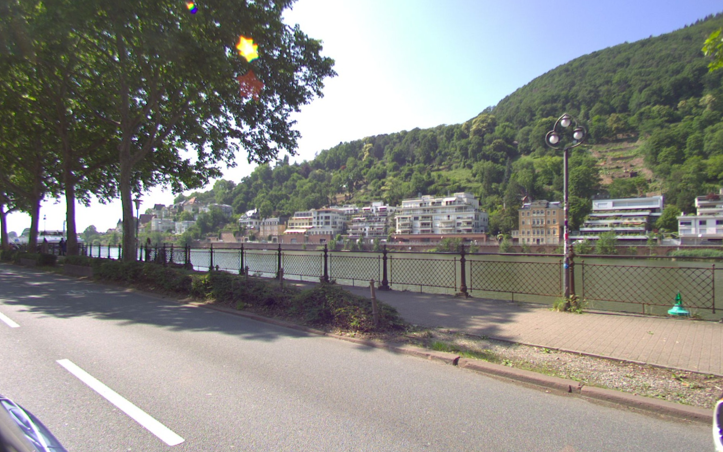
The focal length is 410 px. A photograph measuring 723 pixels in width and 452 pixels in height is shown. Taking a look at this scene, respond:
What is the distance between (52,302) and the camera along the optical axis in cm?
993

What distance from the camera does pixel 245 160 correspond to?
24.1 m

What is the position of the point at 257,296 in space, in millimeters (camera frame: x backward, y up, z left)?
(-9082, -1547, 2354)

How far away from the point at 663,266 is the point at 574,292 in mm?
1586

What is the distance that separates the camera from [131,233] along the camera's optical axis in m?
19.6

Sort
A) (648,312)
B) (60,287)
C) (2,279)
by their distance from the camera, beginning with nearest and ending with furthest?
(648,312)
(60,287)
(2,279)

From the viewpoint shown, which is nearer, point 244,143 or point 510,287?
point 510,287

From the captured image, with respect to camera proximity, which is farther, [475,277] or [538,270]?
[475,277]

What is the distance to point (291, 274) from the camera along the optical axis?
1455 cm

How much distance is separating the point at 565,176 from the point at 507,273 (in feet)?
8.30

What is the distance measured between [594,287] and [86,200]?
57566 mm

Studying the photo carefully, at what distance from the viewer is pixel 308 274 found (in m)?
14.0

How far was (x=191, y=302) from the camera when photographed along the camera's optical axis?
34.0ft

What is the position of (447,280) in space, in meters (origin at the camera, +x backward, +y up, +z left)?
(-10.53, -1.36, -2.24)

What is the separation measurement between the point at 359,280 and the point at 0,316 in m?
8.40

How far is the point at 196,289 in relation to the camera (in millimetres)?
10646

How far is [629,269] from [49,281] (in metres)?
19.2

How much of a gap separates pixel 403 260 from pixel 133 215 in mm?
15057

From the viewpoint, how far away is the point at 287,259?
1488 centimetres

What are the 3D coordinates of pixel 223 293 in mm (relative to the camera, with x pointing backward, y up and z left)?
(-9754, -1581, 3343)

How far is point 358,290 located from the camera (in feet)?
39.4

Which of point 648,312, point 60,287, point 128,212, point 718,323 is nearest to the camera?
point 718,323

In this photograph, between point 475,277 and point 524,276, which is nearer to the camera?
point 524,276
